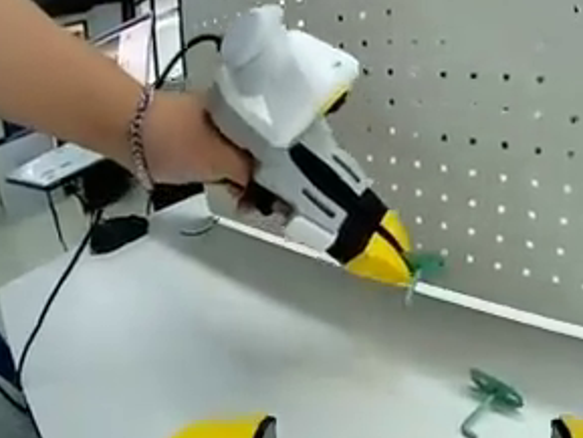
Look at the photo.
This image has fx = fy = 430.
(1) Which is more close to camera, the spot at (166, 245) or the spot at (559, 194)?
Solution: The spot at (559, 194) is closest.
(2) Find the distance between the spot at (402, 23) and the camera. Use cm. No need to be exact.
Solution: The depth is 31 cm.
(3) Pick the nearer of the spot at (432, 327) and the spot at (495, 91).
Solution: The spot at (495, 91) sits closer.
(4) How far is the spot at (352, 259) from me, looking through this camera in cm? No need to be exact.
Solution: 28 cm or so.
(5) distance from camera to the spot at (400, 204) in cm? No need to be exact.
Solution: 38 cm, roughly.
